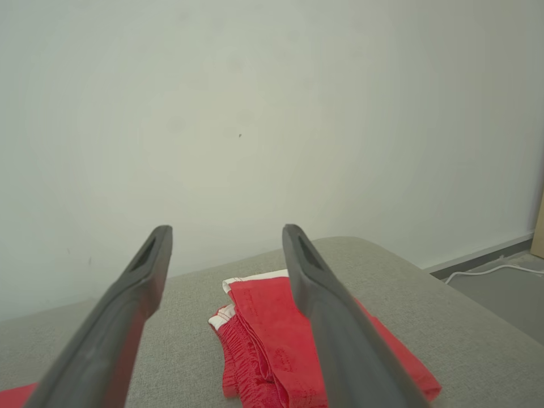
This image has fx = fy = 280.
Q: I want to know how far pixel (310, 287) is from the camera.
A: 3.1in
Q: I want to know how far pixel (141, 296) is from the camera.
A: 2.9in
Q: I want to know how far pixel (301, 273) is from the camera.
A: 3.3in
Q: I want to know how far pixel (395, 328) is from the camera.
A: 12.1in
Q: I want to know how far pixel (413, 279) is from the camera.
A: 15.6in
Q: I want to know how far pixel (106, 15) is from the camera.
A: 17.3in
